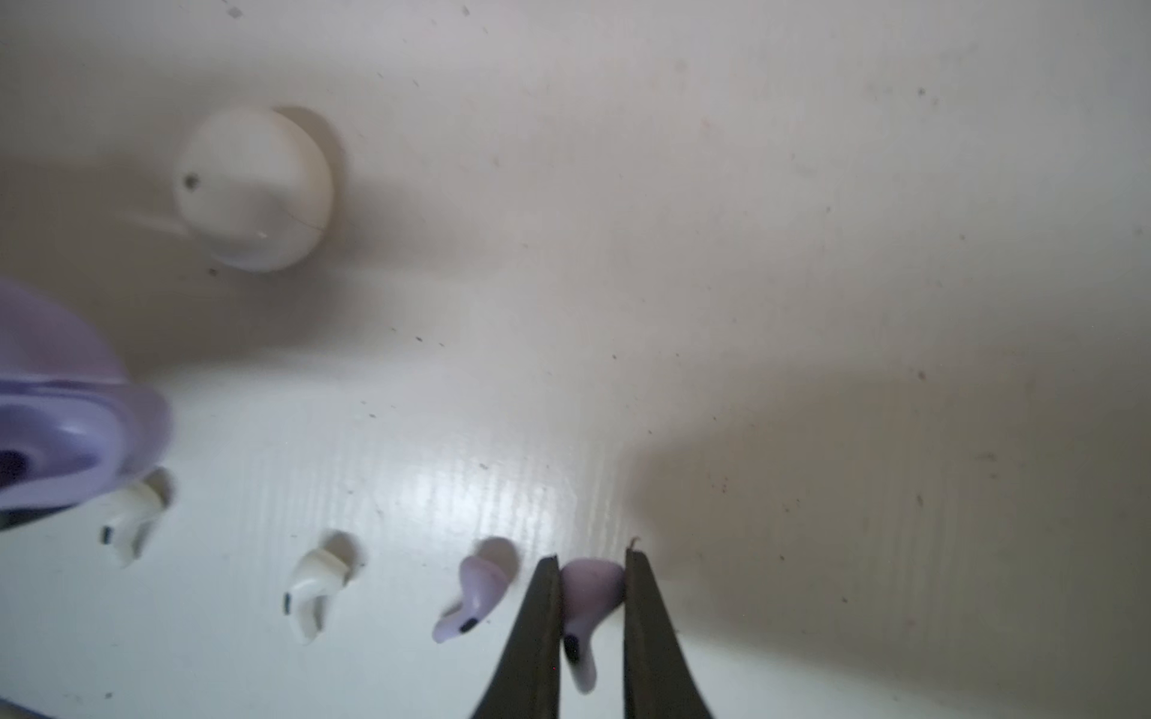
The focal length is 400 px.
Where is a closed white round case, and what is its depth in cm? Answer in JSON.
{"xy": [252, 188], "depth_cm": 12.9}
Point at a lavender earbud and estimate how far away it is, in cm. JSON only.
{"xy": [592, 591], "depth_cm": 10.0}
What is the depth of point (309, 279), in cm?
14.3
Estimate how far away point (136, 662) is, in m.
0.149
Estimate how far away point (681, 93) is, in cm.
12.9
